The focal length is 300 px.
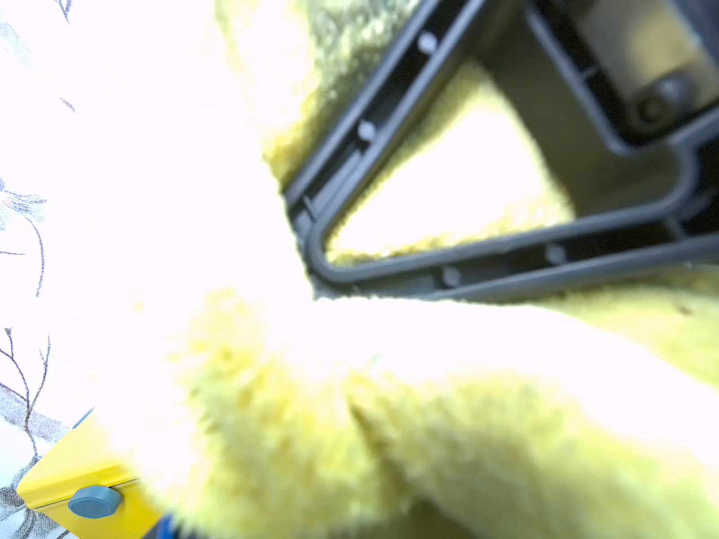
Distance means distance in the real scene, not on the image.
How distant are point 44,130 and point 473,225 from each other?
2.379 ft

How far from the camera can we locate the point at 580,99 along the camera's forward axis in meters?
0.056

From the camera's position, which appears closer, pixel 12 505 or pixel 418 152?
pixel 418 152

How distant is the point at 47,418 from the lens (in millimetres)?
462

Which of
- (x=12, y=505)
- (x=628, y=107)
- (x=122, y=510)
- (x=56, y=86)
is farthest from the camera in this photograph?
(x=56, y=86)

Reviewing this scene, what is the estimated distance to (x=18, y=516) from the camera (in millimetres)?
428

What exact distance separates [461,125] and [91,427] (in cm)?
49.5

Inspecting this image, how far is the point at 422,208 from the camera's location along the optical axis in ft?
0.205

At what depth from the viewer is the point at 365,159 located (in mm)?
61

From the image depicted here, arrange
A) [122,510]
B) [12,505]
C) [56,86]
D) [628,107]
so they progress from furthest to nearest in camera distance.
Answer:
[56,86] > [12,505] > [122,510] > [628,107]

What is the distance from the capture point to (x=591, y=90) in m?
0.055

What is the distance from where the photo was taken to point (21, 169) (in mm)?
477

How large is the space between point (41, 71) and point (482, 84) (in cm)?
75.6

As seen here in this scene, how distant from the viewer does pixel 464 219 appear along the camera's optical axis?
2.42 inches

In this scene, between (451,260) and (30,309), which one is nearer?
(451,260)

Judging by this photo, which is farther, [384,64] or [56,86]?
[56,86]

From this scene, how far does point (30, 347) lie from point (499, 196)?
66.3 centimetres

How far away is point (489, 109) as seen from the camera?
0.065 meters

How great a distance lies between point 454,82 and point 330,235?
41 mm

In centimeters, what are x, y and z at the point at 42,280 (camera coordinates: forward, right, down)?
(47.8, -49.1, 1.6)

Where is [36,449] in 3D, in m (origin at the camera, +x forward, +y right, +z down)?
(0.449, -0.467, 0.243)

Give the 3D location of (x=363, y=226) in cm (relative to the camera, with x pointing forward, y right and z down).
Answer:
(6.3, 0.1, -0.9)

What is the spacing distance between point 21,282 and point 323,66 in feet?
2.109
